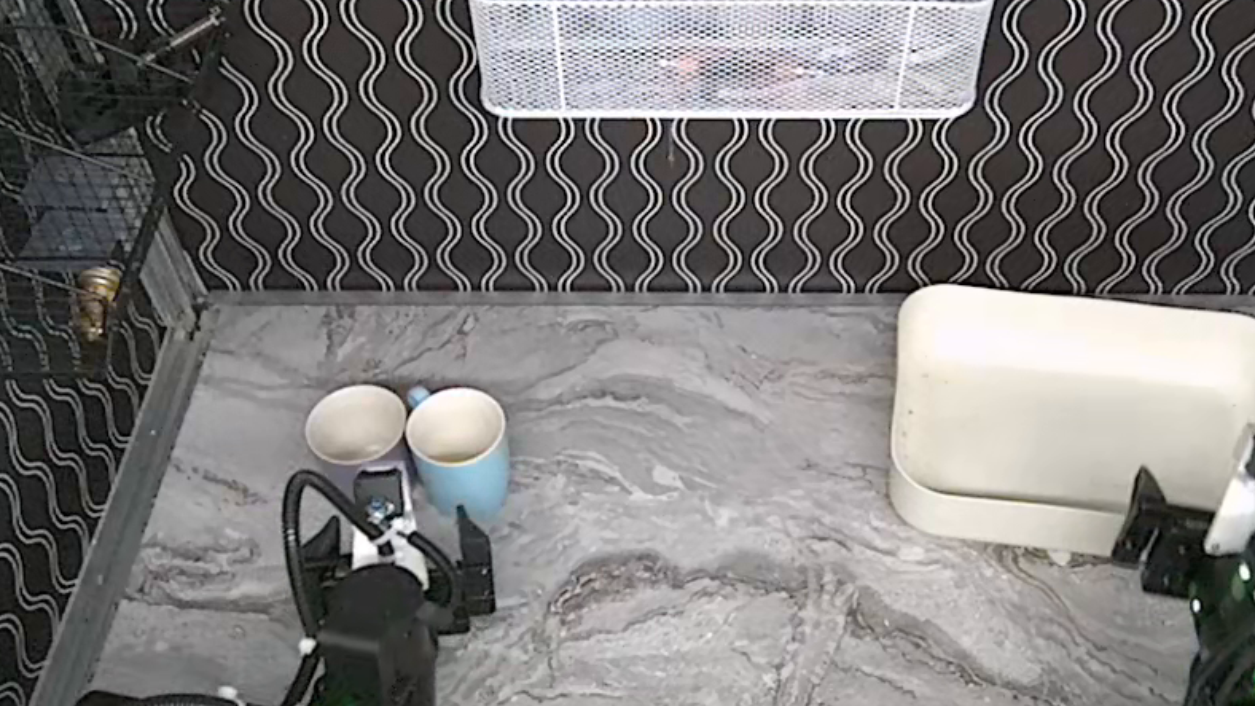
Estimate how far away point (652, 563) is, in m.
1.035
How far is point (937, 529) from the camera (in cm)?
103.5
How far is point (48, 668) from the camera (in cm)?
102.2
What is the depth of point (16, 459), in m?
0.971
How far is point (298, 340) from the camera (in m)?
1.212
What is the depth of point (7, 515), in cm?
96.2
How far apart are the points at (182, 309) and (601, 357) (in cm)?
44.9
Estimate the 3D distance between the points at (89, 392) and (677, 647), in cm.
59.4
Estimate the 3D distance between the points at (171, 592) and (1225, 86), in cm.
103.2
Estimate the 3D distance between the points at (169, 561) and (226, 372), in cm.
22.0
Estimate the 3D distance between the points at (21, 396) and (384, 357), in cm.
31.9
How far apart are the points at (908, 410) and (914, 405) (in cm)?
1.0
